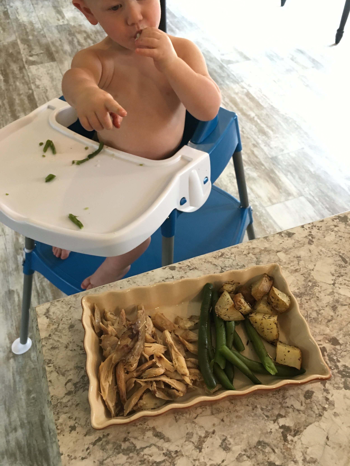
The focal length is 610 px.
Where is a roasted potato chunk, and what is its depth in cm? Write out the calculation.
Location: (265, 326)
Edge pixels: (253, 312), (277, 340)
Size in pixels = √((277 - 253)² + (340 - 312)²) = 37 px
Physical size ≈ 4.8 cm
Depth = focal length · physical size / size in pixels = 610 · 4.8 / 37 = 79.1 cm
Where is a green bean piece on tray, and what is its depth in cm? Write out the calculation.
Location: (204, 338)
Edge pixels: (205, 284), (209, 389)
Size in pixels = √((209 - 205)² + (389 - 284)²) = 105 px
Physical size ≈ 13.6 cm
Depth = focal length · physical size / size in pixels = 610 · 13.6 / 105 = 79.0 cm
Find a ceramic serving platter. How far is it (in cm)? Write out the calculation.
Location: (188, 306)
Edge pixels: (85, 344), (309, 332)
Size in pixels = √((309 - 85)² + (344 - 332)²) = 224 px
Physical size ≈ 29.4 cm
Depth = focal length · physical size / size in pixels = 610 · 29.4 / 224 = 80.1 cm
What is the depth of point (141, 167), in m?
1.025
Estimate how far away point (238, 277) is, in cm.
83.0
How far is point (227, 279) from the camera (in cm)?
83.2
